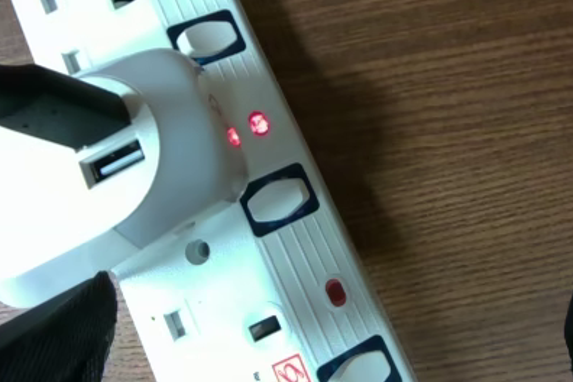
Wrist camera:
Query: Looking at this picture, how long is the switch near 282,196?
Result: Around 1.7 cm
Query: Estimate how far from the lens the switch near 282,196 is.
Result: Around 13.6 cm
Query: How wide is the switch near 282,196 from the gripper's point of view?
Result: Around 1.1 cm
